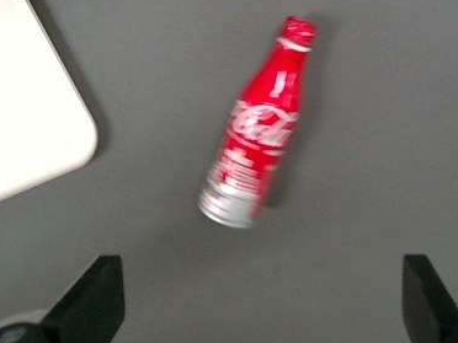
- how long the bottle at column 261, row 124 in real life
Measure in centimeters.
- Best guess, 18.8 centimeters.
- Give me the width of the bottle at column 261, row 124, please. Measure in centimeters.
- My estimate is 5.4 centimeters.
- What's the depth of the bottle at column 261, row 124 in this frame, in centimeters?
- Somewhere near 38.7 centimeters.
